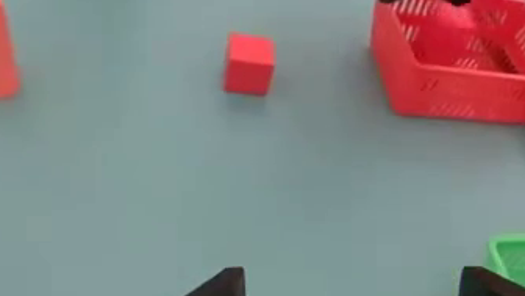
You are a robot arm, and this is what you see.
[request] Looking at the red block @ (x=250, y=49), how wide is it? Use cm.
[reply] 3.1
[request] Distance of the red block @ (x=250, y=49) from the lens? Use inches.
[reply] 13.3
